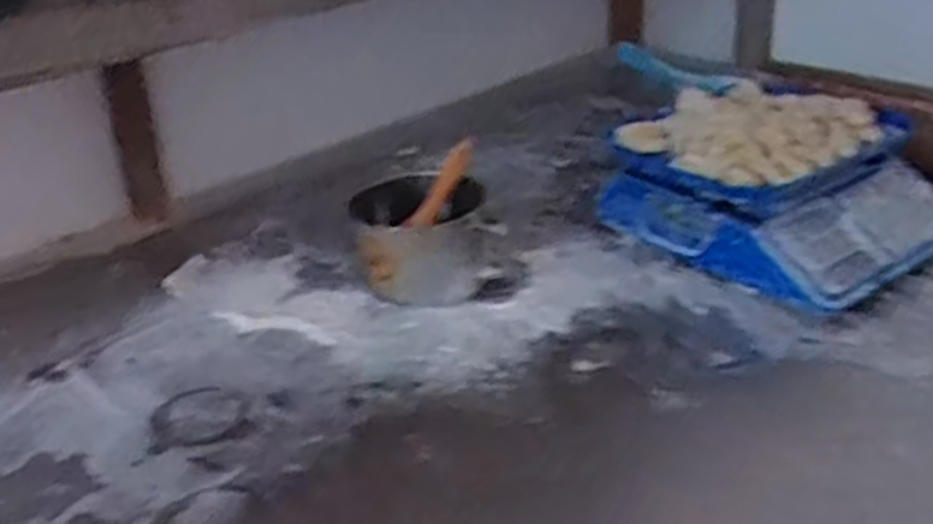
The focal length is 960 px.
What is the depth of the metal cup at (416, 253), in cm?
97.8
